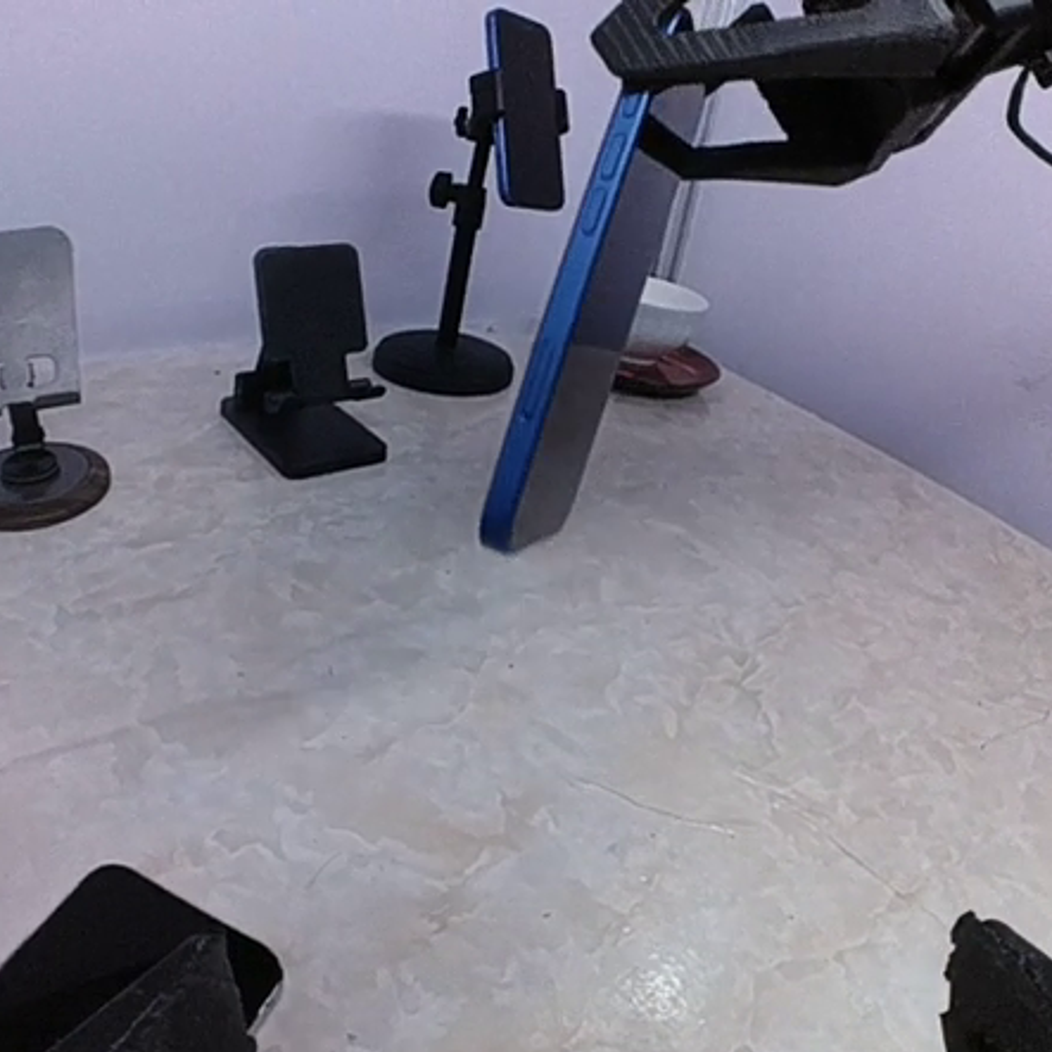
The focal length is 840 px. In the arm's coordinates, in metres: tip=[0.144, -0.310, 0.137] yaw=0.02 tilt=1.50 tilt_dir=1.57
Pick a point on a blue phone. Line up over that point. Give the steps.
Blue phone: pixel (625, 207)
Going straight down, the gripper lands: below the image
Offset right in the image ≈ -0.005 m
Offset up in the image ≈ 0.149 m
Image right, in the arm's axes = (cos(yaw), sin(yaw)) = (cos(0.02), sin(0.02)) = (1.000, 0.020)
Image up, in the arm's axes = (-sin(yaw), cos(yaw)) = (-0.020, 1.000)
Move = offset right × image right + offset up × image up = -0.005 × (1.000, 0.020) + 0.149 × (-0.020, 1.000) = (-0.008, 0.149) m
Target = tip + move = (0.144, -0.310) + (-0.008, 0.149) = (0.136, -0.161) m
Distance to move = √((-0.008)² + 0.149²) = 0.149 m
Lined up already (within 0.02 m)? 0.149 ≥ 0.02, so no
